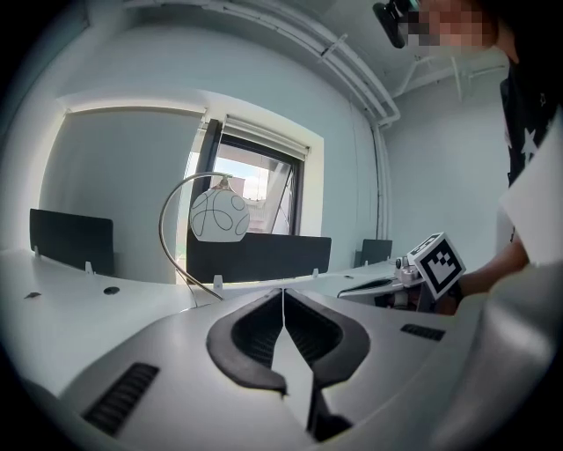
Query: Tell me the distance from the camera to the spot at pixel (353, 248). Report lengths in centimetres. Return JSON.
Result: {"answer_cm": 111}
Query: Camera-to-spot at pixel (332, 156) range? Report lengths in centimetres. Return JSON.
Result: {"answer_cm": 95}
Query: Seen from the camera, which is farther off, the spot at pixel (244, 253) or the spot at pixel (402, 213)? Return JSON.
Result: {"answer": "spot at pixel (402, 213)"}
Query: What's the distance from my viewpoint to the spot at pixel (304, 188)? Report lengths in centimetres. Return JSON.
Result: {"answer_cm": 107}
